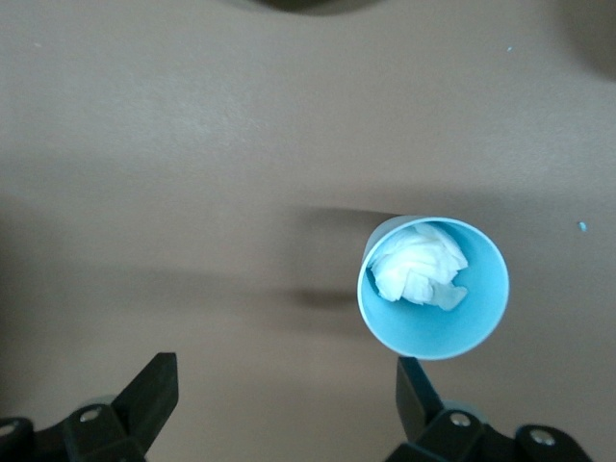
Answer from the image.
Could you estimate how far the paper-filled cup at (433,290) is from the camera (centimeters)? 23.6
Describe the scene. A light blue cup with a crumpled white wad inside sits on a plain greyish-beige surface. Two black gripper fingers with metal screws reach in from the bottom edge. Soft shadows fall across the surface, and a tiny blue speck lies near the right side.
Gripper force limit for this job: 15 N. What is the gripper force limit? 15 N
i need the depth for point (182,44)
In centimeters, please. 25.0
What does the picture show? A robot gripper's black fingers are near a light blue cup holding something white and crumpled on a plain surface.
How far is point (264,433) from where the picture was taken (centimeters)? 30.4
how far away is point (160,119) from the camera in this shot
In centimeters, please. 25.9
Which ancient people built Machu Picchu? The Inca built Machu Picchu.
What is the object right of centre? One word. Cup
